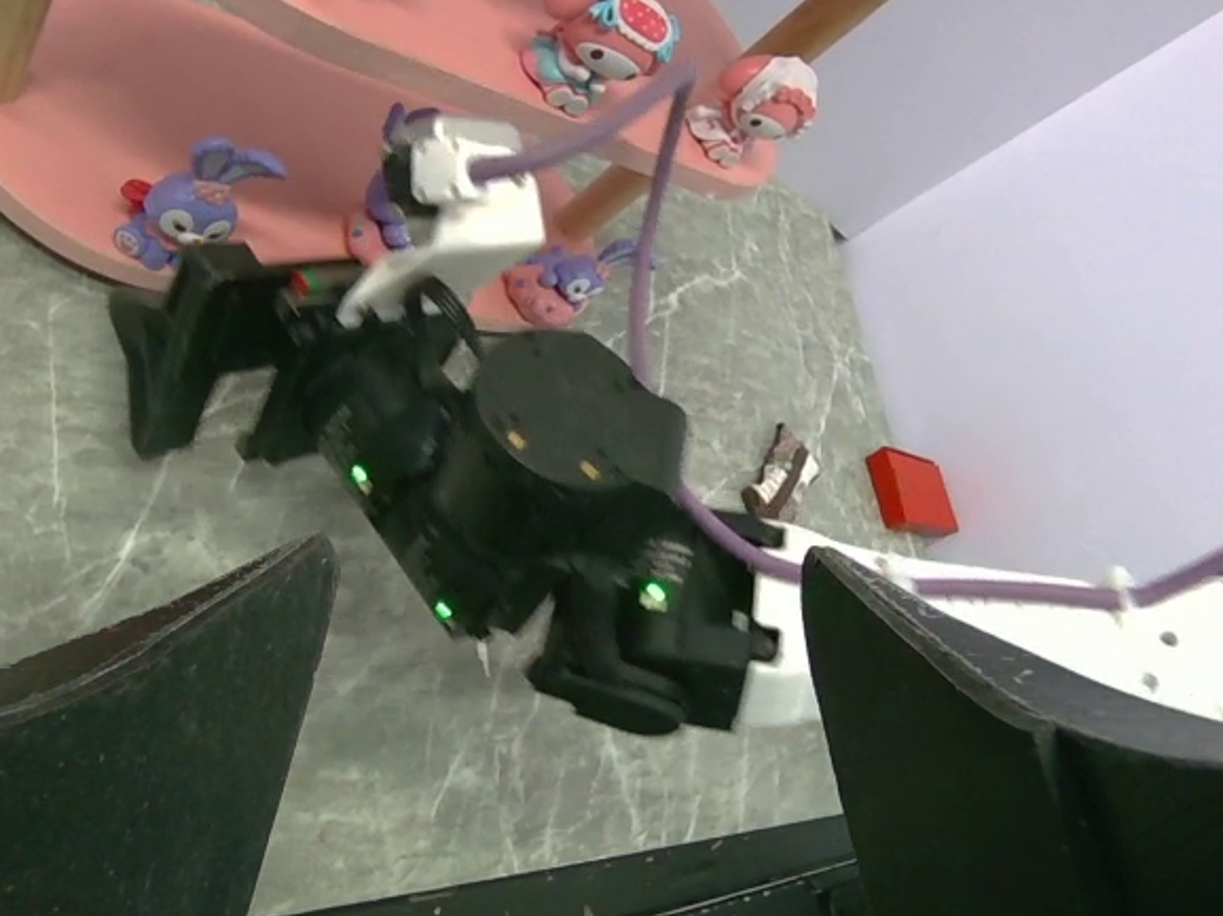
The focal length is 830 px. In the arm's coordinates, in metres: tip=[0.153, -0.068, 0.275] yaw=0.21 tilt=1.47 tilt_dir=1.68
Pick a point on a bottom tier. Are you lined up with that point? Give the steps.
Bottom tier: at (142, 70)
Spot straight below the gripper: (100, 767)
Error right in the image ≈ -0.087 m (measured in the arm's xy plane; from this camera angle, the point appears right of the landing spot)
Error up in the image ≈ 0.316 m
Image right, in the arm's axes = (cos(yaw), sin(yaw)) = (cos(0.21), sin(0.21)) = (0.978, 0.208)
Image up, in the arm's axes = (-sin(yaw), cos(yaw)) = (-0.208, 0.978)
Move = error right × image right + error up × image up = -0.087 × (0.978, 0.208) + 0.316 × (-0.208, 0.978) = (-0.151, 0.291) m
Target = tip + move = (0.153, -0.068) + (-0.151, 0.291) = (0.002, 0.223) m
Distance to move = √((-0.151)² + 0.291²) = 0.328 m
Lined up (within 0.02 m)? 0.328 ≥ 0.02, so no
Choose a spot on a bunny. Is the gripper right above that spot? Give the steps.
Bunny: at (551, 286)
Spot straight below the gripper: (100, 767)
Error right in the image ≈ 0.151 m
Error up in the image ≈ 0.301 m
Image right, in the arm's axes = (cos(yaw), sin(yaw)) = (cos(0.21), sin(0.21)) = (0.978, 0.208)
Image up, in the arm's axes = (-sin(yaw), cos(yaw)) = (-0.208, 0.978)
Move = error right × image right + error up × image up = 0.151 × (0.978, 0.208) + 0.301 × (-0.208, 0.978) = (0.085, 0.326) m
Target = tip + move = (0.153, -0.068) + (0.085, 0.326) = (0.238, 0.258) m
Distance to move = √(0.085² + 0.326²) = 0.337 m
Lined up (within 0.02 m)? 0.337 ≥ 0.02, so no
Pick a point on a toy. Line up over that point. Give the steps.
Toy: at (189, 208)
Spot straight below the gripper: (100, 767)
Error right in the image ≈ -0.051 m (measured in the arm's xy plane; from this camera angle, the point appears right of the landing spot)
Error up in the image ≈ 0.206 m
Image right, in the arm's axes = (cos(yaw), sin(yaw)) = (cos(0.21), sin(0.21)) = (0.978, 0.208)
Image up, in the arm's axes = (-sin(yaw), cos(yaw)) = (-0.208, 0.978)
Move = error right × image right + error up × image up = -0.051 × (0.978, 0.208) + 0.206 × (-0.208, 0.978) = (-0.093, 0.191) m
Target = tip + move = (0.153, -0.068) + (-0.093, 0.191) = (0.060, 0.123) m
Distance to move = √((-0.093)² + 0.191²) = 0.212 m
Lined up to begin with (within 0.02 m)? 0.212 ≥ 0.02, so no
